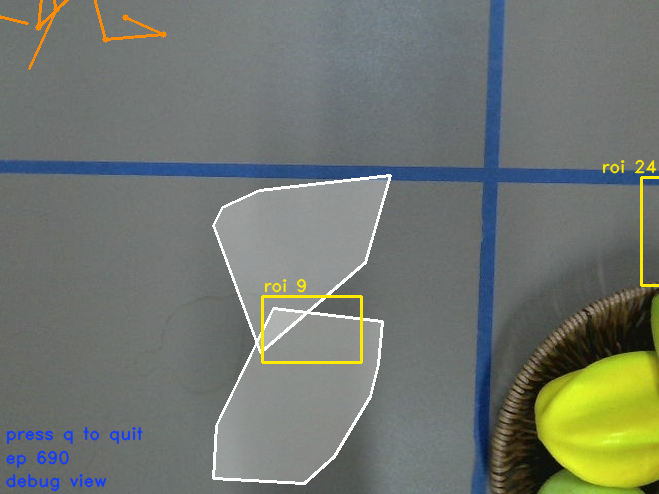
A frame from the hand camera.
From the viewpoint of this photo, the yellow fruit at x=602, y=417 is 256 mm away.
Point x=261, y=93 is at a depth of 351 mm.
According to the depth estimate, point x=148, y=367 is 350 mm from the camera.
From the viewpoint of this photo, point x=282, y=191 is 346 mm away.
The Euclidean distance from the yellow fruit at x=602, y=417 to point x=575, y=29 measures 257 mm.
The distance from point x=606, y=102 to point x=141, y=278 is 355 mm.
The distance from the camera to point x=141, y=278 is 354 mm.
